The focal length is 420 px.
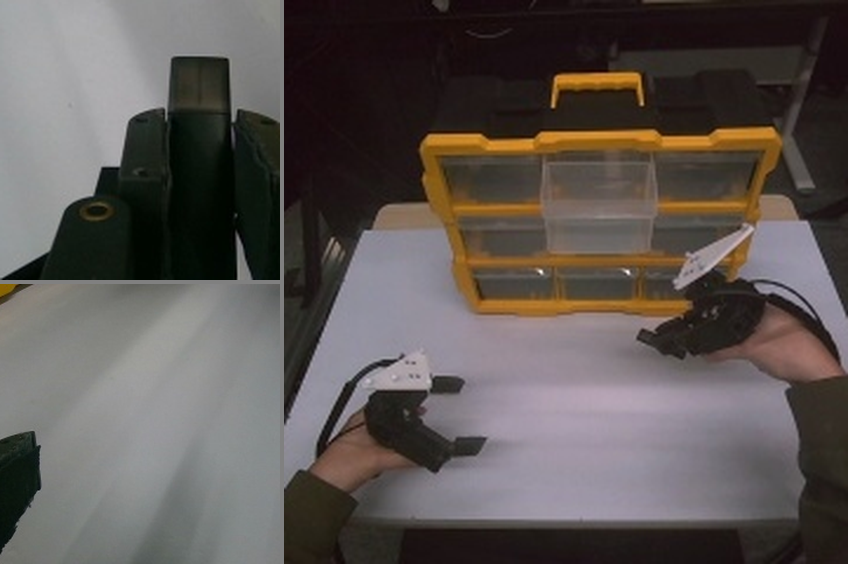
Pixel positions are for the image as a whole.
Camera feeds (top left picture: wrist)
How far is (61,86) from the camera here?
0.838 feet

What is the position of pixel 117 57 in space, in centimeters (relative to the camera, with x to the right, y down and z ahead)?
(-1.3, -5.1, 25.7)

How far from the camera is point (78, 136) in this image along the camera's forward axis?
0.244 m

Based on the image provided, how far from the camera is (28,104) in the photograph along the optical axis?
255 mm

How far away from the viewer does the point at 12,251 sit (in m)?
0.228

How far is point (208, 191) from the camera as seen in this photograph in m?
0.089

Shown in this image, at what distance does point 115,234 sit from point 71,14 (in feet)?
0.762

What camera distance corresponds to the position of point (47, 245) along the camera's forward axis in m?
0.226

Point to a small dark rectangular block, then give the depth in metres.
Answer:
(199,88), 0.093 metres

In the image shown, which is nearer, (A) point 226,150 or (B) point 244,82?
(A) point 226,150

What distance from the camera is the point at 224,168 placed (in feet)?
0.295

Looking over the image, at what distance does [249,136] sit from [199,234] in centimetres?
2.2

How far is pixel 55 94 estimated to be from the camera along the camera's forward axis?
25.4 cm

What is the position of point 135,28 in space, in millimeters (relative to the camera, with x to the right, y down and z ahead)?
(-3, -70, 262)

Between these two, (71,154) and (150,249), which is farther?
(71,154)

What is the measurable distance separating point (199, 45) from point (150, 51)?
0.097 feet

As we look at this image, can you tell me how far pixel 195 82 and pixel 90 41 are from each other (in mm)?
181

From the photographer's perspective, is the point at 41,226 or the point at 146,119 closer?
the point at 146,119
